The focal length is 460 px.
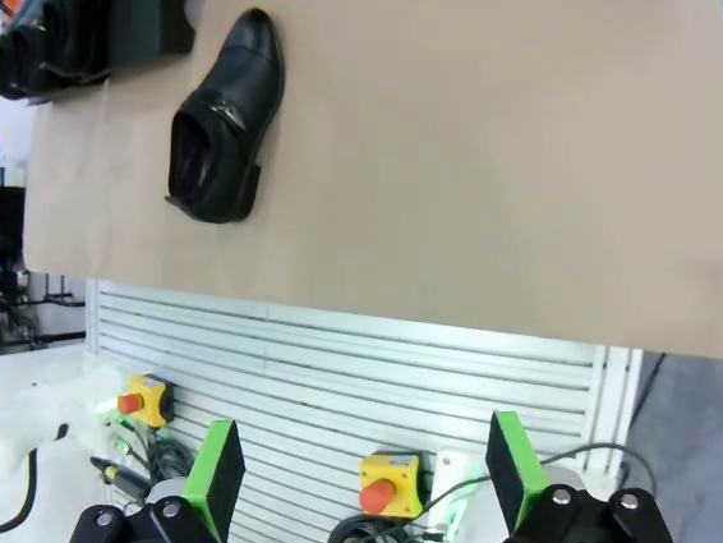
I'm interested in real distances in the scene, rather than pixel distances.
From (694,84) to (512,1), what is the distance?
0.200 m

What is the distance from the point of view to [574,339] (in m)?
0.396

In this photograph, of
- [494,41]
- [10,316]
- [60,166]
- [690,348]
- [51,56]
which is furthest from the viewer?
[10,316]

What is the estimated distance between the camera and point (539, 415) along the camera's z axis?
531mm

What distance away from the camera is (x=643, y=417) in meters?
1.099

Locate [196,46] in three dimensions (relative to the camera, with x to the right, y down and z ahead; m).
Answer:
(-0.236, -0.326, 0.587)

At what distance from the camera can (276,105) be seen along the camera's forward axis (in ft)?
1.697

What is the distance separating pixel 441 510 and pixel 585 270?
0.381 metres

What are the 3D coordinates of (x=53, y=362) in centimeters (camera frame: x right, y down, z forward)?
(-99.0, 27.9, 124.0)

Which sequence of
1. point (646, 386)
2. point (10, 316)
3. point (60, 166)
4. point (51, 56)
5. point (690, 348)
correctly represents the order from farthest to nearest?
point (10, 316), point (646, 386), point (60, 166), point (51, 56), point (690, 348)

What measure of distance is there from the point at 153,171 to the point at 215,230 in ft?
0.520

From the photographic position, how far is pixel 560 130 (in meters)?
0.395

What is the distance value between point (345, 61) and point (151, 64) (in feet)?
1.161

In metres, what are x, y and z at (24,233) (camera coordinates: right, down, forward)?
(-0.734, -0.093, 0.825)

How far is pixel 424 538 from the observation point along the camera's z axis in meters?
0.537

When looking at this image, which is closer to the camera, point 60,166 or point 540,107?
point 540,107

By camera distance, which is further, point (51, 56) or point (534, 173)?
point (51, 56)

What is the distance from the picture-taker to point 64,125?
748 mm

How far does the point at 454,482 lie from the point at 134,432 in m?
0.625

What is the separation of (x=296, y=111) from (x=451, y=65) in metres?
0.185

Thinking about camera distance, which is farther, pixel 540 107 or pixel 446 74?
pixel 446 74

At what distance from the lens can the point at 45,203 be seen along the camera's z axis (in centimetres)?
77.9

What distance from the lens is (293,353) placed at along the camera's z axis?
68.6cm
